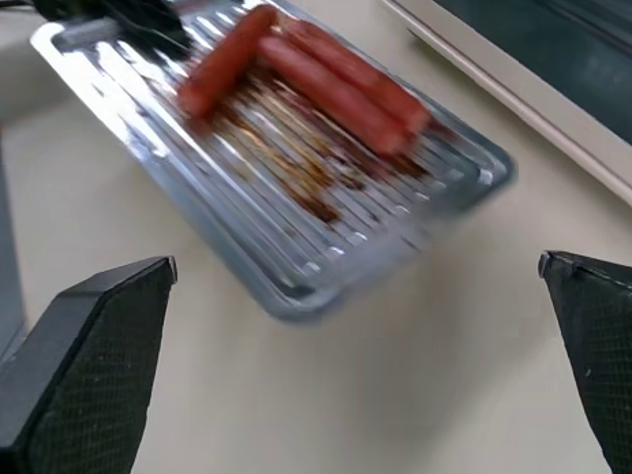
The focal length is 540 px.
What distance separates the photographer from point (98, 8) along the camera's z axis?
0.962 ft

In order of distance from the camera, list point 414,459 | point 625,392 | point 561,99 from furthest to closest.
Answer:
1. point 561,99
2. point 414,459
3. point 625,392

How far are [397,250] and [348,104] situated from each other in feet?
0.256

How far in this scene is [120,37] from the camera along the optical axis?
0.935ft

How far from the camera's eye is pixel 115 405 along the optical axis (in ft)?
0.245

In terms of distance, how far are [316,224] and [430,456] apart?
0.096 meters

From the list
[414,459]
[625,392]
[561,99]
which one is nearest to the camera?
[625,392]

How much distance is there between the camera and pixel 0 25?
421mm

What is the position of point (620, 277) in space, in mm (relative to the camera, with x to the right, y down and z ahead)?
(45, 6, 78)

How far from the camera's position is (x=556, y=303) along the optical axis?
9.9 centimetres

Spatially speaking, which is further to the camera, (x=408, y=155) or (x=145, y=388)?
(x=408, y=155)

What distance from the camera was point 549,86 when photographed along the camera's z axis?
0.899ft

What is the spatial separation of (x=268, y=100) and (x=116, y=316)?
0.659ft

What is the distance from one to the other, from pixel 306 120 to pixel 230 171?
0.151 ft

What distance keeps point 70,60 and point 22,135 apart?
0.087 metres

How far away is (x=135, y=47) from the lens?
28.1 cm

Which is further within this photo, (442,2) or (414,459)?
(442,2)

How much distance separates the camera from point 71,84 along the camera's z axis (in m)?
0.258

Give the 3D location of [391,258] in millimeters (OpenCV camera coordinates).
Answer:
(28, 8, 199)

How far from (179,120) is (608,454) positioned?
0.222 meters

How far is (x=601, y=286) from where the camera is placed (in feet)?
0.267

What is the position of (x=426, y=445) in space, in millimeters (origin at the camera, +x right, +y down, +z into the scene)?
(40, 76, 196)
